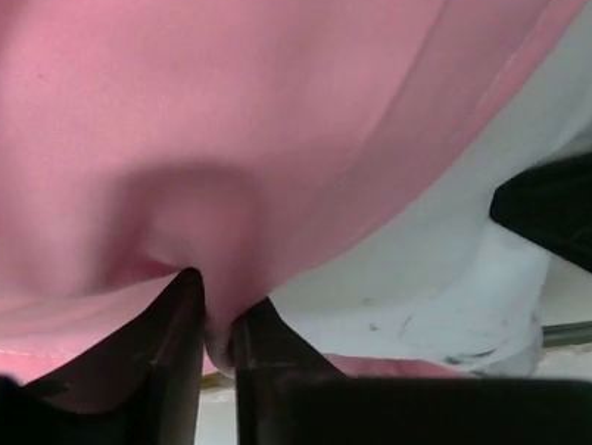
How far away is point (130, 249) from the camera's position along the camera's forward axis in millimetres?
148

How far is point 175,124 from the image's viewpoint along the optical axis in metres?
0.135

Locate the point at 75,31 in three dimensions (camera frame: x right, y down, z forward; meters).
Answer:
(-0.052, -0.045, 0.132)

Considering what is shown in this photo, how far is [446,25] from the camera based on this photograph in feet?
0.423

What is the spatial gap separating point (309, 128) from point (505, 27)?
0.047m

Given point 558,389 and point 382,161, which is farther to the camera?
point 382,161

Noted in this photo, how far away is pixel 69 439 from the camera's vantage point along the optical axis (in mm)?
44

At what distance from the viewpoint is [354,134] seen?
13.7 cm

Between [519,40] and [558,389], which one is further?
[519,40]

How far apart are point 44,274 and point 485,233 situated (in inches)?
4.88

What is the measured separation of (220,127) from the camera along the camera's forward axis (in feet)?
0.444

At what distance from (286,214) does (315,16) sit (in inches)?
1.80

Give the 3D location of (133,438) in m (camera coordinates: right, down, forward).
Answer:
(-0.018, 0.023, 0.061)

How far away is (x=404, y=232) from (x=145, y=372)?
97mm

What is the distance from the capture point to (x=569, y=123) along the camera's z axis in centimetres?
14.5

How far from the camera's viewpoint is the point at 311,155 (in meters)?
0.138

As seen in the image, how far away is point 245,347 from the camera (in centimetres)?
9.5

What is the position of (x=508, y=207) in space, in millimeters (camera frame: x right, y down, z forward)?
(52, -4, 148)

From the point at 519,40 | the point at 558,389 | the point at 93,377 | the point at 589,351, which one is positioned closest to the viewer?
the point at 558,389

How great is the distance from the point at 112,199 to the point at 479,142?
0.090 m

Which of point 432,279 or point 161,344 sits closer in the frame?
point 161,344

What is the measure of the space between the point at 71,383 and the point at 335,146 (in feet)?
0.278

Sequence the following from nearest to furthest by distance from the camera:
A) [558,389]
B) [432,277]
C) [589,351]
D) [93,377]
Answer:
[558,389] < [93,377] < [432,277] < [589,351]
